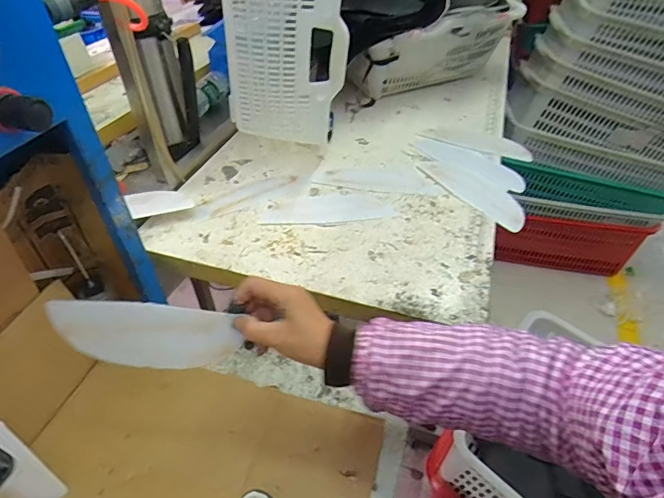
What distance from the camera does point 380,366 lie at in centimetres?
39.7

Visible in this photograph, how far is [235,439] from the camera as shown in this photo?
1.598 ft

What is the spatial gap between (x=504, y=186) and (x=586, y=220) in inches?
34.23

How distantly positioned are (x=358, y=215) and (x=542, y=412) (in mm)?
397

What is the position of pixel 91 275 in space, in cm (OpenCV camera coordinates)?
(-32.2, 3.6, 55.6)

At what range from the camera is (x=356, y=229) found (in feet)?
2.201

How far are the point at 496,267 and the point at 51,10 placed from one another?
4.847ft

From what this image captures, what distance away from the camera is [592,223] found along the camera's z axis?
1.437 meters

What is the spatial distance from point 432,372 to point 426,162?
51.1 centimetres

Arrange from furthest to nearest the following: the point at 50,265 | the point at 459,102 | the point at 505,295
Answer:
the point at 505,295
the point at 459,102
the point at 50,265

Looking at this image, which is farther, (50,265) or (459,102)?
(459,102)

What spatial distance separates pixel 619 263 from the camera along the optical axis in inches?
61.06

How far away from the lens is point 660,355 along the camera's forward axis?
12.57 inches

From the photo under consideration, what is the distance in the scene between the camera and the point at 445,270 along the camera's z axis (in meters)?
0.603

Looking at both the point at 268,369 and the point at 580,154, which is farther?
the point at 580,154

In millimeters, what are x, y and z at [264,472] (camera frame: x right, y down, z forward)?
(-74, 243, 462)

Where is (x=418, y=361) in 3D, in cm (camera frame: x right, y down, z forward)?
(7.8, 10.3, 40.0)

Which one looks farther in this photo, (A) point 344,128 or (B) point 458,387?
(A) point 344,128

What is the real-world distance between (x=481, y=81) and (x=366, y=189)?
590 mm

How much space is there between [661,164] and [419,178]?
3.064 ft

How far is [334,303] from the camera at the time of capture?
1.889ft

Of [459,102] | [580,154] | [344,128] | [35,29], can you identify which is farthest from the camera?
[580,154]

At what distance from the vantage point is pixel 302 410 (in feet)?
1.687
